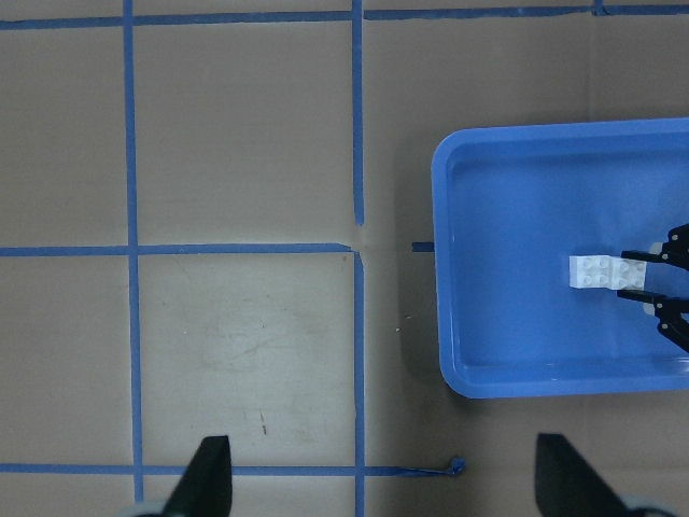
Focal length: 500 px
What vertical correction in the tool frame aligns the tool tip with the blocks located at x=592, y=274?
0.005 m up
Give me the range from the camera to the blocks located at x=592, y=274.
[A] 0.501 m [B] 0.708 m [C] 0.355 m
[A] 0.501 m
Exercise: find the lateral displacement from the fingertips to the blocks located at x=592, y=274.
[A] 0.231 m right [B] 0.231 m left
[A] 0.231 m right
